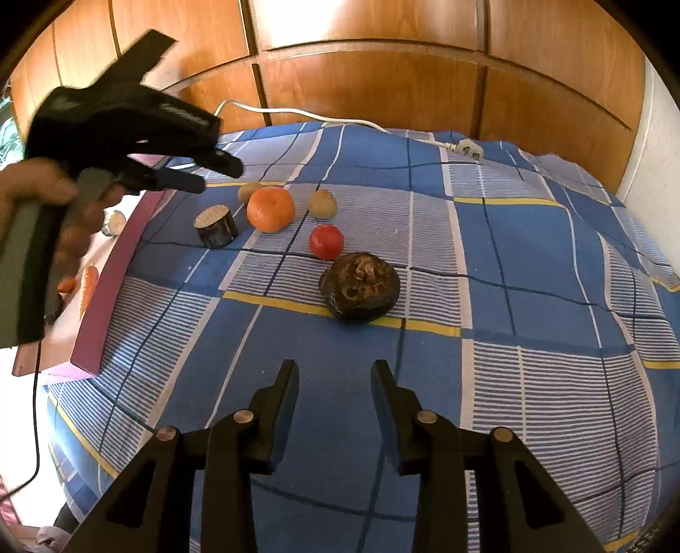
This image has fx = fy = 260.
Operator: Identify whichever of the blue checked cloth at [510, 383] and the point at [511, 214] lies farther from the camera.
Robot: the point at [511, 214]
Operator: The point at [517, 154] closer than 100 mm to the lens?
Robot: no
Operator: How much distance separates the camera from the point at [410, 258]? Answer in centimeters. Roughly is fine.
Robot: about 19 cm
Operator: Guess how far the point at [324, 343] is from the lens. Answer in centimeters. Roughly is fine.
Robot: about 15 cm
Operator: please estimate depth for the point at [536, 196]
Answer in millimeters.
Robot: about 188 mm
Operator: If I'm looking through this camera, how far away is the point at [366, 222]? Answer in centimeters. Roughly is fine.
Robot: about 21 cm
